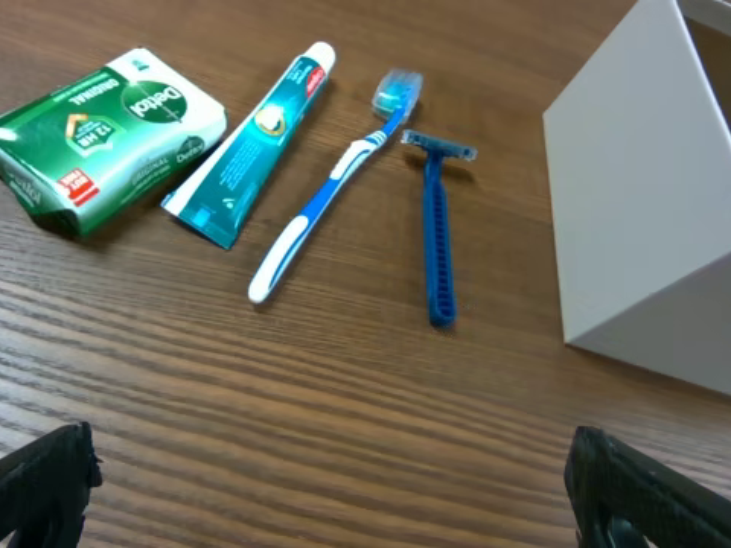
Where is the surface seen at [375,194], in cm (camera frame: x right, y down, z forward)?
(0.5, -4.3, 26.7)

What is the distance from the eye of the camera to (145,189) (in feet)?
0.683

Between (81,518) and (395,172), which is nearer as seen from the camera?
(81,518)

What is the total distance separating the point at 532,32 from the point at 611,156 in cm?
20.6

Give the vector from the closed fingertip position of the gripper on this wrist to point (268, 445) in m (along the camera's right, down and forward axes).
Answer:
(-0.030, 0.031, 0.090)

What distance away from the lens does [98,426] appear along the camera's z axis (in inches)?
6.60

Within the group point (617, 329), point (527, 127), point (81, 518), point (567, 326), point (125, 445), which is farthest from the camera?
point (527, 127)

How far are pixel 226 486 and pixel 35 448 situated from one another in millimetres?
108

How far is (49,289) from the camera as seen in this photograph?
0.605ft

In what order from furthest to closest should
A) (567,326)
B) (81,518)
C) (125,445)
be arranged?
(567,326) > (125,445) > (81,518)

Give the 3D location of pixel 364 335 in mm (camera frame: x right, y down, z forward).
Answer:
(-1, 28, 222)

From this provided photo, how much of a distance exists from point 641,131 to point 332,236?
15.8cm

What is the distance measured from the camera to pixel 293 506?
17.7 cm

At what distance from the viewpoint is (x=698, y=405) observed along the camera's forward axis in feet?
0.882

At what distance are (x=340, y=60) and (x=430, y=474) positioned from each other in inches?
9.86

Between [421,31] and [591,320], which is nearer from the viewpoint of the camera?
[591,320]

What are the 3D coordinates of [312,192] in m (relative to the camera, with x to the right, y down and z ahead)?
(-0.027, -0.042, 0.253)

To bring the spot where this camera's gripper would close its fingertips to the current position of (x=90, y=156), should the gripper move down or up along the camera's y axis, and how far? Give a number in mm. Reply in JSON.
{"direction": "up", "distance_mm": 80}

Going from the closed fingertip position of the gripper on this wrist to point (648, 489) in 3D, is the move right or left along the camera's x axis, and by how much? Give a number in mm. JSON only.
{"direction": "right", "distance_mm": 48}

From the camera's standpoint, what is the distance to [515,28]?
1.356ft

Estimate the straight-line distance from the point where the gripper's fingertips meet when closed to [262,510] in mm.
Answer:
98

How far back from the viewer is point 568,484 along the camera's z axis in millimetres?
98

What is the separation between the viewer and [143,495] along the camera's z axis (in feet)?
0.534

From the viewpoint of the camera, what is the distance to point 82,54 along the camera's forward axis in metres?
0.249

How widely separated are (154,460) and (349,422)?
75mm

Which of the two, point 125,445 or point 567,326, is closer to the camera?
point 125,445

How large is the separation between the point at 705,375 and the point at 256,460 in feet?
0.758
